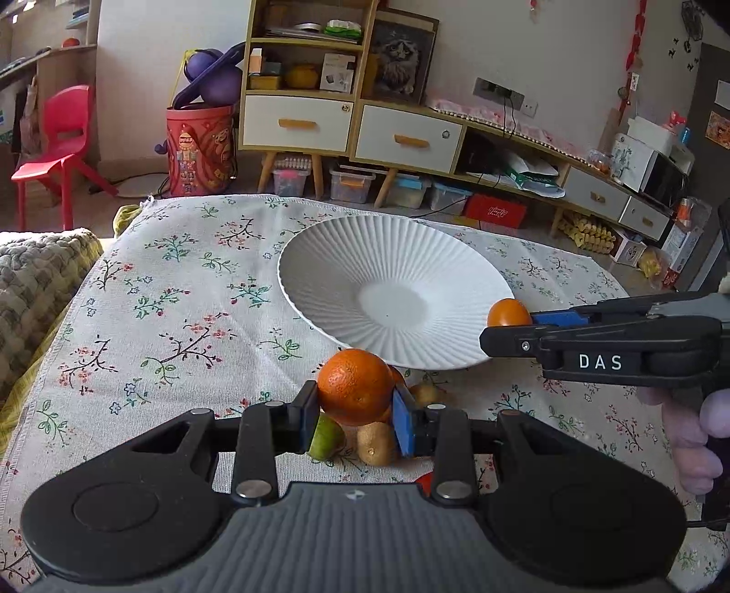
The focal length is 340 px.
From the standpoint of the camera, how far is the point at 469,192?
1.26 m

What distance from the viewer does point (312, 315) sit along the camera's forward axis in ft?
0.77

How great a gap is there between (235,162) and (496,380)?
124.3 centimetres

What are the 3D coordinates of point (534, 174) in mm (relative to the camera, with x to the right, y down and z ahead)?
(751, -576, 1194)

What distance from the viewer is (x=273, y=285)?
30.4cm

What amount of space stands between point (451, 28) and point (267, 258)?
1.34 meters

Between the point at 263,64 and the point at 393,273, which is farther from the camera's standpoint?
the point at 263,64

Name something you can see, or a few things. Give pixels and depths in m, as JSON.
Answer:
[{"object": "persimmon", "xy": [507, 312], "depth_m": 0.192}]

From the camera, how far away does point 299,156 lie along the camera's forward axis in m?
1.11

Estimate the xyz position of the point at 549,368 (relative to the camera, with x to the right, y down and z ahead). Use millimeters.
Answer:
(83, 24, 128)

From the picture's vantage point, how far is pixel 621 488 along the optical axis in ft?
0.16

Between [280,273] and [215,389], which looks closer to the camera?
[215,389]

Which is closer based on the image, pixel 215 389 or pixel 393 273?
pixel 215 389

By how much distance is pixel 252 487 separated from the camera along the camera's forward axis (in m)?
0.06

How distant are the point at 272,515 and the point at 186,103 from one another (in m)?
1.30

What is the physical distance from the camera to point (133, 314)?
0.24 meters

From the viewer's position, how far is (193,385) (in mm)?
210

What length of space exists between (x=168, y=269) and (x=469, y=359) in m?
0.28
